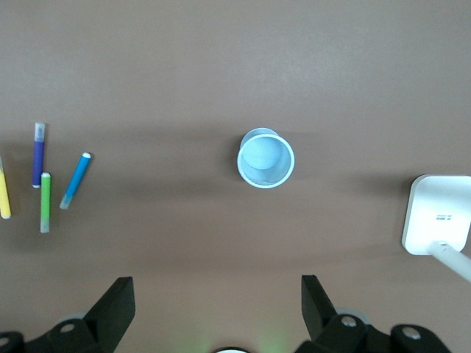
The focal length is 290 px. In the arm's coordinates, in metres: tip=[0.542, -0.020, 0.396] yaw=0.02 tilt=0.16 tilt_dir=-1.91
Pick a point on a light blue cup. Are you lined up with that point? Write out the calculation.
Light blue cup: at (266, 158)
Spot straight below the gripper: (239, 164)
Offset right in the image ~ 0.048 m
Offset up in the image ~ -0.008 m, ignoring height (the point only appears above the landing spot because of the viewpoint)
Image right, in the arm's axes = (cos(yaw), sin(yaw)) = (cos(0.02), sin(0.02)) = (1.000, 0.020)
Image up, in the arm's axes = (-sin(yaw), cos(yaw)) = (-0.020, 1.000)
Move = offset right * image right + offset up * image up = 0.048 * (1.000, 0.020) + (-0.008) * (-0.020, 1.000) = (0.048, -0.007) m
Goal = tip + move = (0.542, -0.020) + (0.048, -0.007) = (0.590, -0.027) m
Length of the move = sqrt(0.048**2 + (-0.007)**2) = 0.049 m
Lined up (within 0.02 m)? 0.049 >= 0.02, so no
